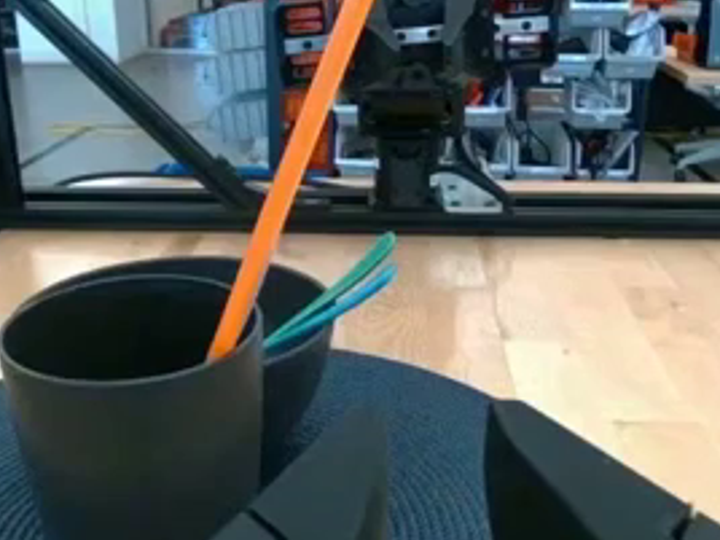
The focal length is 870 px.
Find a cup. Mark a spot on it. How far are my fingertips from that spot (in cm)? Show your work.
Where the fingertips would meet: pixel (430, 437), depth ≈ 10.9 cm
Cup: pixel (132, 412), depth ≈ 22.8 cm
Forward = object depth - fingertip depth = 22.8 - 10.9 = 11.9 cm
Right of the fingertips ≈ -6.6 cm
Down from the fingertips ≈ 1.4 cm
Straight-line distance = sqrt(forward^2 + right^2 + down^2) = sqrt(11.9^2 + (-6.6)^2 + 1.4^2) = 13.7 cm
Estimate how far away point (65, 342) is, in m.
0.282
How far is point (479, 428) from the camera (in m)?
0.451
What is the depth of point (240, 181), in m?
0.753
